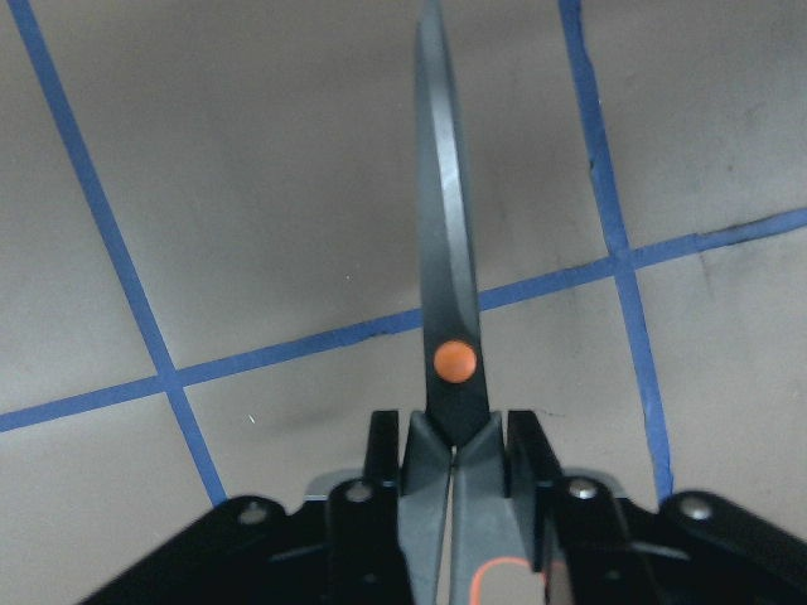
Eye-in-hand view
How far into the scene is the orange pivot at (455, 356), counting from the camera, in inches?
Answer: Roughly 5.5 inches.
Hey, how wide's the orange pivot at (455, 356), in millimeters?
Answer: Roughly 10 millimeters.
